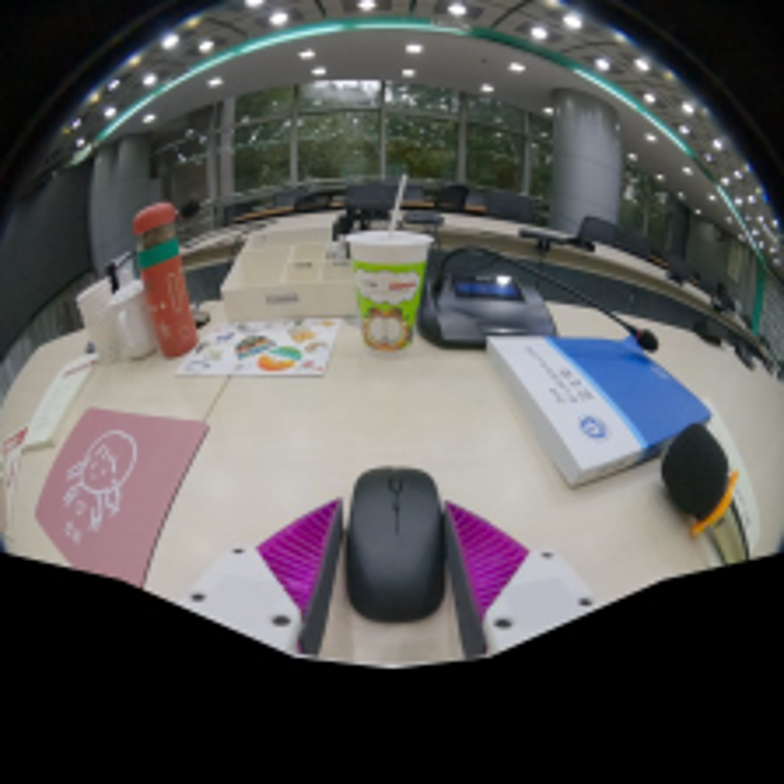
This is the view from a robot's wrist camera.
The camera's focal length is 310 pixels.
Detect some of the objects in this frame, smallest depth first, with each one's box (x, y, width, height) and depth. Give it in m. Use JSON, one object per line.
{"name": "blue and white book", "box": [486, 336, 224, 150], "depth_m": 0.251}
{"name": "red bottle", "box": [133, 203, 67, 154], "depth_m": 0.277}
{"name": "green paper cup", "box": [346, 231, 88, 123], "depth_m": 0.285}
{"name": "black conference microphone", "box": [434, 245, 224, 109], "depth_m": 0.329}
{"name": "beige storage box", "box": [220, 228, 137, 94], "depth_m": 0.433}
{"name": "black office chair", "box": [294, 192, 38, 22], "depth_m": 2.151}
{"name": "black office chair", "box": [434, 186, 35, 28], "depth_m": 2.240}
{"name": "black office chair", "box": [578, 217, 42, 28], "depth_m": 2.416}
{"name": "black office chair", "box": [483, 189, 49, 35], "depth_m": 2.472}
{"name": "black office chair", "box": [273, 189, 31, 21], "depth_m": 3.363}

